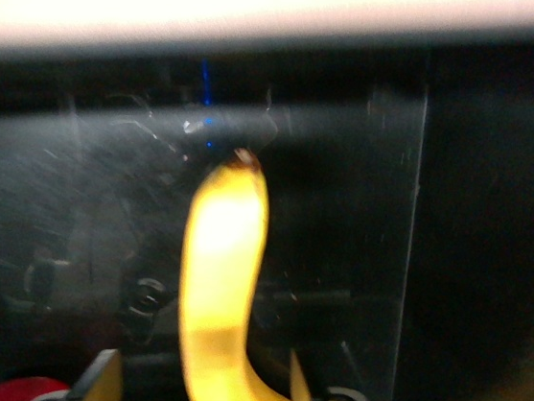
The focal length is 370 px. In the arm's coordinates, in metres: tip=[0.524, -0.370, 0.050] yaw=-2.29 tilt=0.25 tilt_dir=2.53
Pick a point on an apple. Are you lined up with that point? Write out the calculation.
Apple: pixel (8, 396)
Where the gripper would land: (207, 346)
Gap right in the image ≈ -0.109 m
Gap up in the image ≈ -0.038 m
Image right, in the arm's axes = (cos(yaw), sin(yaw)) = (cos(-2.29), sin(-2.29)) = (-0.659, -0.752)
Image up, in the arm's axes = (-sin(yaw), cos(yaw)) = (0.752, -0.659)
Move = gap right × image right + gap up × image up = -0.109 × (-0.659, -0.752) + (-0.038) × (0.752, -0.659) = (0.043, 0.107) m
New position = tip + move = (0.524, -0.370) + (0.043, 0.107) = (0.567, -0.263) m
Length of the move = √(0.043² + 0.107²) = 0.115 m
Lined up (within 0.02 m)? 0.115 ≥ 0.02, so no
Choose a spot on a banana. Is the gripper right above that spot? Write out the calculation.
Banana: pixel (222, 277)
Where the gripper would land: (207, 346)
Gap right in the image ≈ 0.009 m
Gap up in the image ≈ 0.034 m
Image right, in the arm's axes = (cos(yaw), sin(yaw)) = (cos(-2.29), sin(-2.29)) = (-0.659, -0.752)
Image up, in the arm's axes = (-sin(yaw), cos(yaw)) = (0.752, -0.659)
Move = gap right × image right + gap up × image up = 0.009 × (-0.659, -0.752) + 0.034 × (0.752, -0.659) = (0.020, -0.029) m
New position = tip + move = (0.524, -0.370) + (0.020, -0.029) = (0.544, -0.399) m
Length of the move = √(0.020² + (-0.029)²) = 0.035 m
Lined up (within 0.02 m)? 0.035 ≥ 0.02, so no
